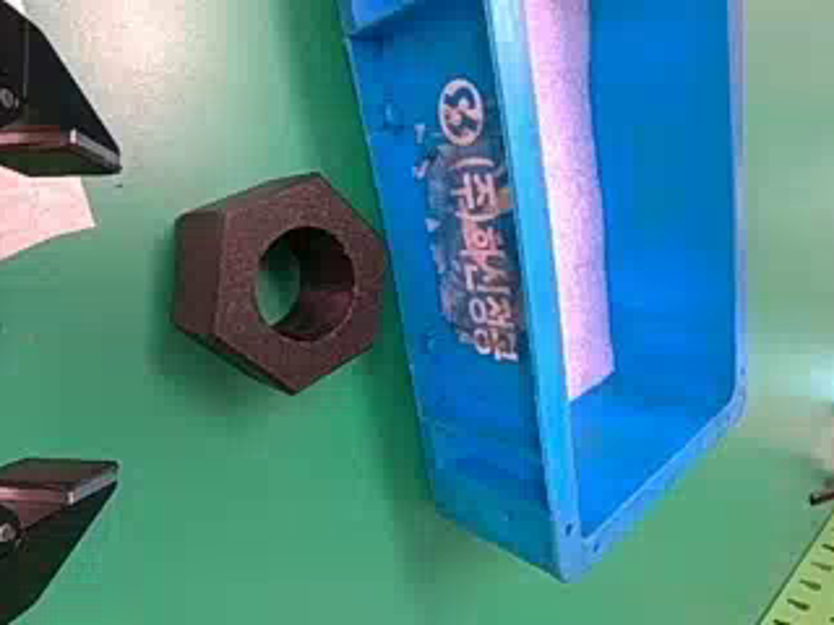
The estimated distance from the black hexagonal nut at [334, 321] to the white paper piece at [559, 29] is 274 millimetres.
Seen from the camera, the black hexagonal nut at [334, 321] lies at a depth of 267 millimetres.
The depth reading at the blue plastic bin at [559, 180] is 407 millimetres.
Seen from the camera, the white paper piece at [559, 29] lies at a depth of 383 millimetres.
